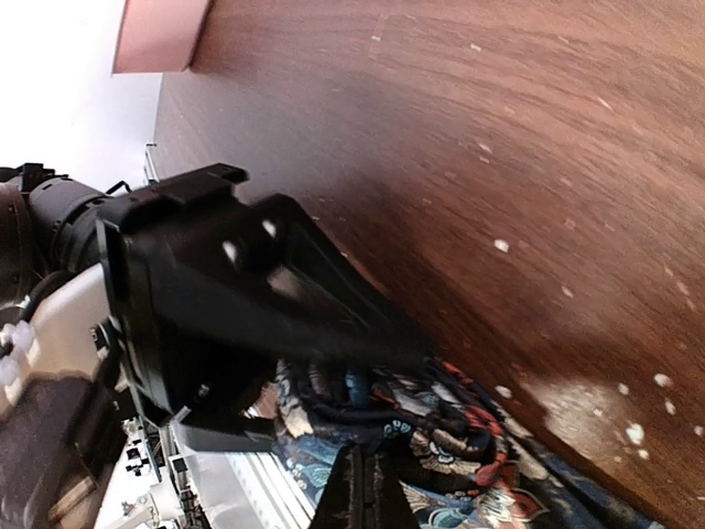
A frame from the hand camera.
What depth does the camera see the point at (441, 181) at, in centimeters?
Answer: 10.9
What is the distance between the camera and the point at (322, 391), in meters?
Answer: 0.107
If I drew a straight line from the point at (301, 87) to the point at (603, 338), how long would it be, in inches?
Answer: 6.3
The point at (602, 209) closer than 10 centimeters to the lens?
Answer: Yes.
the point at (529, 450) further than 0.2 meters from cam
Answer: No.
